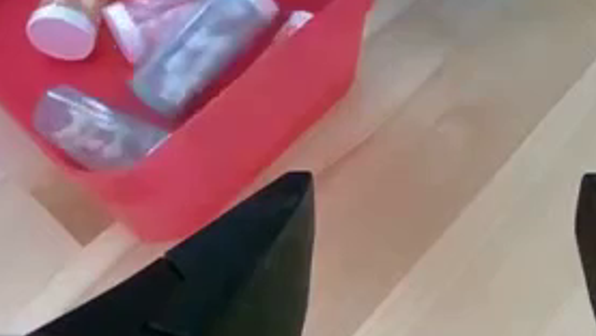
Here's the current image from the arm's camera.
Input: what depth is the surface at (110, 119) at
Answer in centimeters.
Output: about 28.0 cm
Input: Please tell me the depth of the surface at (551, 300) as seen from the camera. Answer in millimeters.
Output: about 240 mm
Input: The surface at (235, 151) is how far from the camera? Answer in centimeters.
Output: about 24.4 cm
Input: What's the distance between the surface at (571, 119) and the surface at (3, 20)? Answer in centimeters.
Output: about 25.4 cm
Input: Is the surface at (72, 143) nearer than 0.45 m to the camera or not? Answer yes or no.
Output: yes
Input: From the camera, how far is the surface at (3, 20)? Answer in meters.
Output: about 0.325 m
